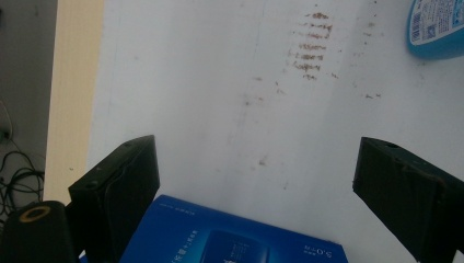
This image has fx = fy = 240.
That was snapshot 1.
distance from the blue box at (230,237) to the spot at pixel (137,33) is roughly 27.1 cm
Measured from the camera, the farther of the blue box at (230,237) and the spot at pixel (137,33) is the spot at pixel (137,33).
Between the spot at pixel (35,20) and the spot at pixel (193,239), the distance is 138.3 cm.
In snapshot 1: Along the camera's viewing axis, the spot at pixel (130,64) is 30.9 cm out.
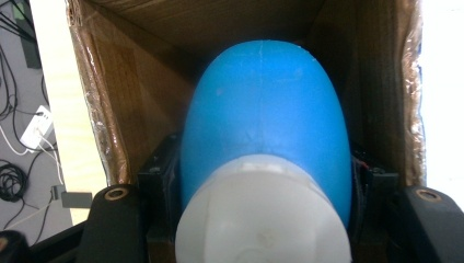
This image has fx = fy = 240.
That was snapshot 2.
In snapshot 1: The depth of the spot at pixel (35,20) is 110.4 cm.
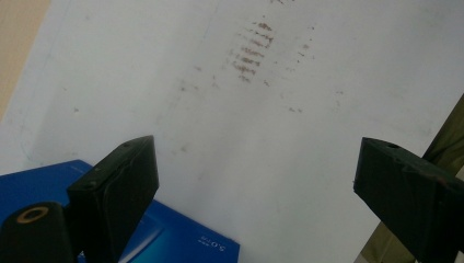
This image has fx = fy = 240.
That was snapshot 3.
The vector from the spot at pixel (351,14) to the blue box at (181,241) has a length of 31.9 cm.
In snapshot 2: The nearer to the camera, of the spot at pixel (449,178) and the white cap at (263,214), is the white cap at (263,214).
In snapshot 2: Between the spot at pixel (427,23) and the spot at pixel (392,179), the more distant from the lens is the spot at pixel (427,23).
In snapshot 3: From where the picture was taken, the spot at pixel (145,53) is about 30.0 cm away.
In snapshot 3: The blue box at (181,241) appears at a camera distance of 25.4 cm.
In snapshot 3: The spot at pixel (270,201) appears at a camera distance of 29.9 cm.
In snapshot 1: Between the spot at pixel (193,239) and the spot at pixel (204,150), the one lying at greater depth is the spot at pixel (204,150).
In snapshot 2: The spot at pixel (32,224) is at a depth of 117.0 cm.
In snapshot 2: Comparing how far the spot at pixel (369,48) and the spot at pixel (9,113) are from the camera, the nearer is the spot at pixel (369,48).
